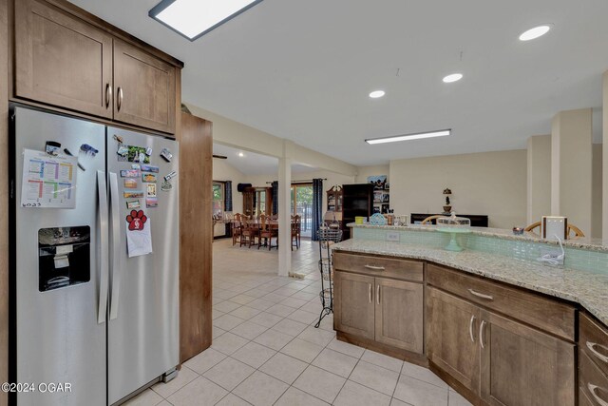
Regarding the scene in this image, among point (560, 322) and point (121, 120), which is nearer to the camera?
point (560, 322)

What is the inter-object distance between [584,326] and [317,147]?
15.2ft

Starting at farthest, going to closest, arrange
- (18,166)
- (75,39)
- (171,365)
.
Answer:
1. (171,365)
2. (75,39)
3. (18,166)

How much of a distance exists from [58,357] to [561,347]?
8.41ft

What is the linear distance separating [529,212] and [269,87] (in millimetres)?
5004

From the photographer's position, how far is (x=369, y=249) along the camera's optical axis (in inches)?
88.2

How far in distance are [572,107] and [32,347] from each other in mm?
5339

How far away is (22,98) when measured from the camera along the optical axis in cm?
124

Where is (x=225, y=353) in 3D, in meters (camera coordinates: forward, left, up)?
(2.19, 0.71, -1.36)

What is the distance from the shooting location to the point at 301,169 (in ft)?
30.0

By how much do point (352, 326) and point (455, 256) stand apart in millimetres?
1112

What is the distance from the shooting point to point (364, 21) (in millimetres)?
1552

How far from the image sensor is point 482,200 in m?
5.91

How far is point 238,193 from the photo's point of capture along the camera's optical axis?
9.91 metres

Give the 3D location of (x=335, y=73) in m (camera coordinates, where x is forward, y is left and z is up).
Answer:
(2.20, -0.29, 1.17)

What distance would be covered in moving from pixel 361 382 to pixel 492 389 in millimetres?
828

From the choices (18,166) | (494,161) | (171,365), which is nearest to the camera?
(18,166)

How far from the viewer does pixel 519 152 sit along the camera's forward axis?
5.50m

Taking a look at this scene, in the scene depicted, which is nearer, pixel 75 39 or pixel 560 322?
pixel 560 322

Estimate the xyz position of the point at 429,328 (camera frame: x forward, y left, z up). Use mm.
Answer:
(1923, -1001, -997)

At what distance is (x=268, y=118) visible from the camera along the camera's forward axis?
10.9 ft

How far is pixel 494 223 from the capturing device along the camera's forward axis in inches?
228

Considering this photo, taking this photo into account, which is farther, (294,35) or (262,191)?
(262,191)
